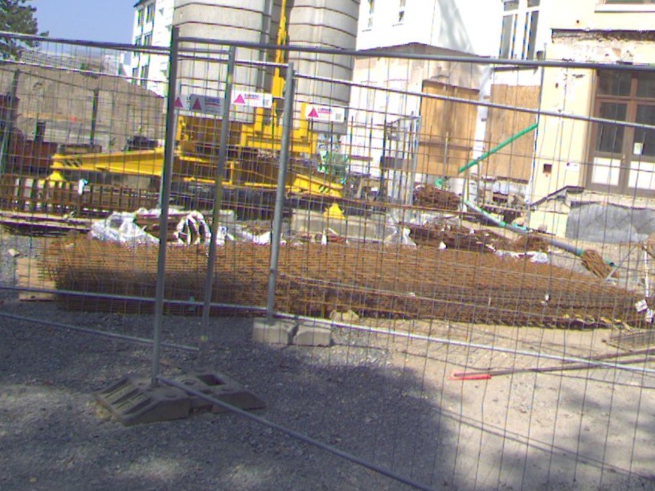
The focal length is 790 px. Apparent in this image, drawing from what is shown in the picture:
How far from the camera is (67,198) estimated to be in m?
11.7

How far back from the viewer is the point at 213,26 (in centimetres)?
1241

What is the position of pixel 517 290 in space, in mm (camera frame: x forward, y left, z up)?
(8083, -1969, -457)

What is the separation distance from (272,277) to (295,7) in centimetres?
705

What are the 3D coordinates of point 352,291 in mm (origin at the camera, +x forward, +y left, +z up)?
(6558, -223, -351)

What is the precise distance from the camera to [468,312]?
7655 millimetres

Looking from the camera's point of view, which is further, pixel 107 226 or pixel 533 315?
pixel 107 226

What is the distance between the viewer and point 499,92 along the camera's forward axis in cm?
3358

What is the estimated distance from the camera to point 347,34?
13.4 meters

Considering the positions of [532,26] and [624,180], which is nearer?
[624,180]

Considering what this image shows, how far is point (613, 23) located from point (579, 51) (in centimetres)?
122

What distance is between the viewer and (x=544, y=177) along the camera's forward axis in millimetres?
22564

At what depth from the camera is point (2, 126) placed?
57.9ft

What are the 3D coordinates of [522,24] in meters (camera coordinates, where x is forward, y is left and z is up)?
(32.29, -8.25, 9.02)

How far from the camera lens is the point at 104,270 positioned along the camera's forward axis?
7260 mm

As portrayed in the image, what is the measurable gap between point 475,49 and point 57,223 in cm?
2669

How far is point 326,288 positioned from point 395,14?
98.5 feet

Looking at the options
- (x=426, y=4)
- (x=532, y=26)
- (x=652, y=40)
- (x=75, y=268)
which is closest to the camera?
(x=75, y=268)

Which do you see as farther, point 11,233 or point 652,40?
point 652,40

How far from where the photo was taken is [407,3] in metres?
34.1

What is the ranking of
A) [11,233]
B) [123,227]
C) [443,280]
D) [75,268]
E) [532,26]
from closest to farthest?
[75,268] < [443,280] < [123,227] < [11,233] < [532,26]

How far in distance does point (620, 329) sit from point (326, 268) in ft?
10.5

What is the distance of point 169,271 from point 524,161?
26392mm
